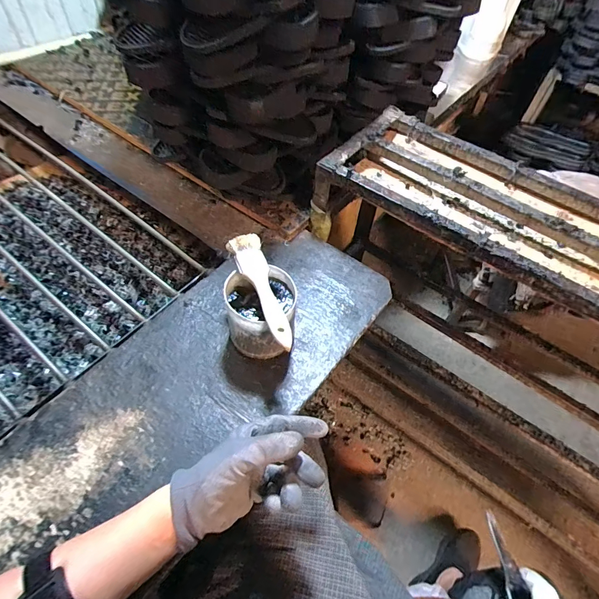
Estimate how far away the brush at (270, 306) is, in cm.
43.4
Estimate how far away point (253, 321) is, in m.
0.44
